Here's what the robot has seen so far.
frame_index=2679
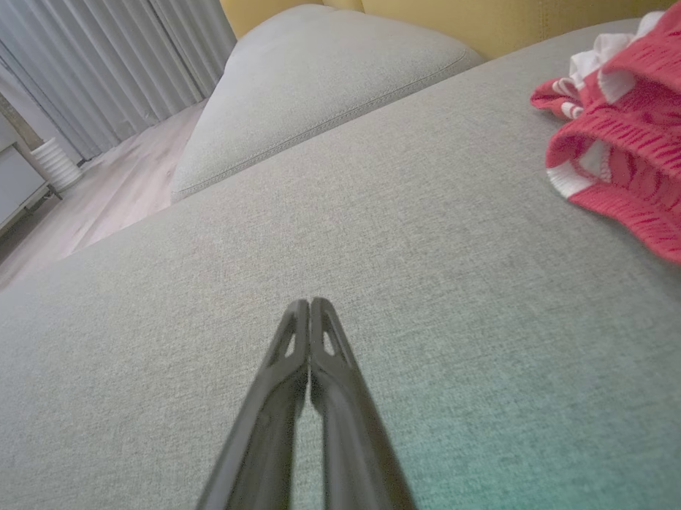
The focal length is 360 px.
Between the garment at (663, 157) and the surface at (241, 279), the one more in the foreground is the garment at (663, 157).
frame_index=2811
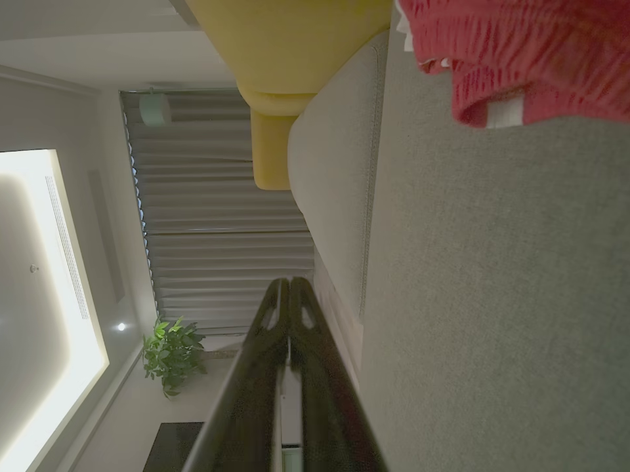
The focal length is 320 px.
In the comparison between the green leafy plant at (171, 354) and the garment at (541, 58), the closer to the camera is the garment.
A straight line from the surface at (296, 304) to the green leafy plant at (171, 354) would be 146.8 inches long.
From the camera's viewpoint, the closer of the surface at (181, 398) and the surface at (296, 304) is the surface at (296, 304).
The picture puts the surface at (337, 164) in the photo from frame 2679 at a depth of 11.6 inches.
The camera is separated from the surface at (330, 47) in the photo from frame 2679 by 29.6 inches.
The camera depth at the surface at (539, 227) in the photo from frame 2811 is 6.0 inches.
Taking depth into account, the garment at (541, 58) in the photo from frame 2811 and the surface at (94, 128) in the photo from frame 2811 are 158.7 inches apart.
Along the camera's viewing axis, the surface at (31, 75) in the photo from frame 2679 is 119.2 inches out.
